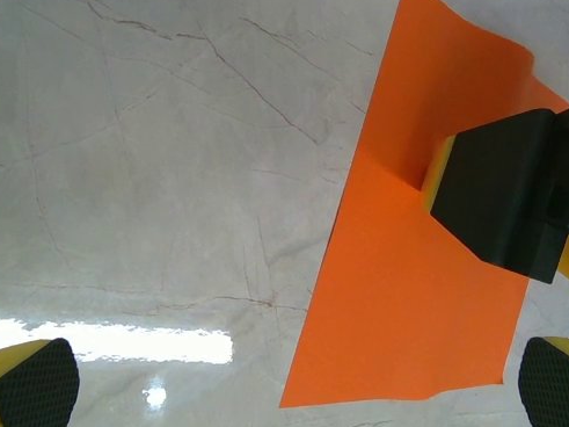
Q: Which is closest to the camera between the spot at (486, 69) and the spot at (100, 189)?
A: spot at (100, 189)
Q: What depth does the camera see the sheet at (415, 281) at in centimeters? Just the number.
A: 23.8
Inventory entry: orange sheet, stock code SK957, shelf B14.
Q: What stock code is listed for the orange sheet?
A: SK957
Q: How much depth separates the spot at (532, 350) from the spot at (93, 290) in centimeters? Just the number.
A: 5.4
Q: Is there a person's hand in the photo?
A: No, there is no hand in view.
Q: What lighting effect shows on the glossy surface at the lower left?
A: Bright white glare
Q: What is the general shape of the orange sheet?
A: It is roughly four-sided, with some wavy edges.
